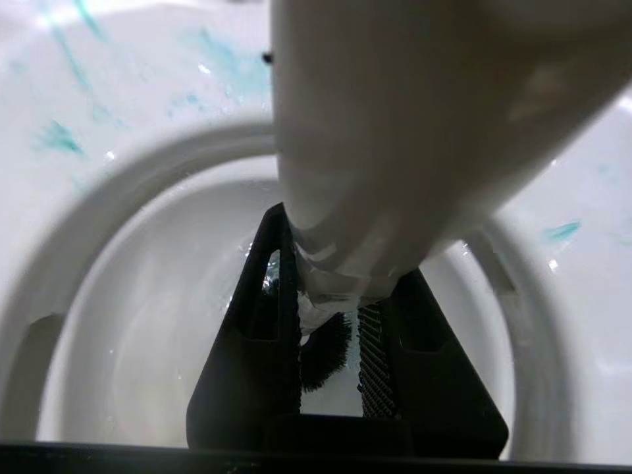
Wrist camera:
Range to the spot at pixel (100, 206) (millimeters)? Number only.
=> 204
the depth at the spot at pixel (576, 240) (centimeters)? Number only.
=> 19
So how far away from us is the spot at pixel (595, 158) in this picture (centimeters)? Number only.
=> 19
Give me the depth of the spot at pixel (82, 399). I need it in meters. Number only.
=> 0.24
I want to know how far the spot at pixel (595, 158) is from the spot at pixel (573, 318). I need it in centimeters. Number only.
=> 7
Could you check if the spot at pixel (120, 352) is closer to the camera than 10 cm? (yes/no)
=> no
